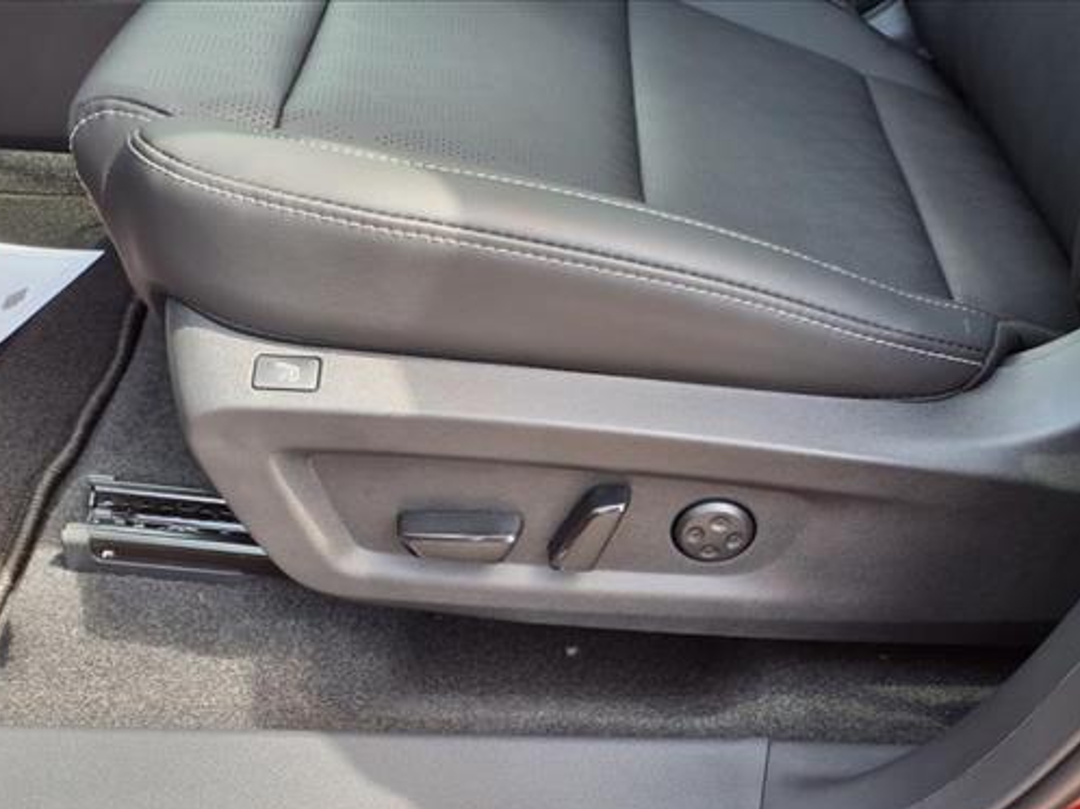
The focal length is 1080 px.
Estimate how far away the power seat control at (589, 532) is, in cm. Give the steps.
Edge pixels: (616, 481), (561, 571)
Real span: about 5.8 cm
Span in the image = sqrt((616 - 561)^2 + (571 - 481)^2) = 105 px
Distance = focal length * real span / span in the image = 1080 * 5.8 / 105 = 59.7 cm
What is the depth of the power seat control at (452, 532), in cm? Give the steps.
Edge pixels: (397, 533), (520, 535)
Real span: about 6.8 cm
Span in the image = sqrt((520 - 397)^2 + (535 - 533)^2) = 123 px
Distance = focal length * real span / span in the image = 1080 * 6.8 / 123 = 59.7 cm
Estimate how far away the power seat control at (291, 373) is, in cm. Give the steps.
Edge pixels: (252, 371), (321, 375)
Real span: about 3.3 cm
Span in the image = sqrt((321 - 252)^2 + (375 - 371)^2) = 69 px
Distance = focal length * real span / span in the image = 1080 * 3.3 / 69 = 51.7 cm
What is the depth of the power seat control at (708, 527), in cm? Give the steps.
Edge pixels: (671, 530), (756, 530)
Real span: about 4.8 cm
Span in the image = 756 - 671 = 85 px
Distance = focal length * real span / span in the image = 1080 * 4.8 / 85 = 61.0 cm
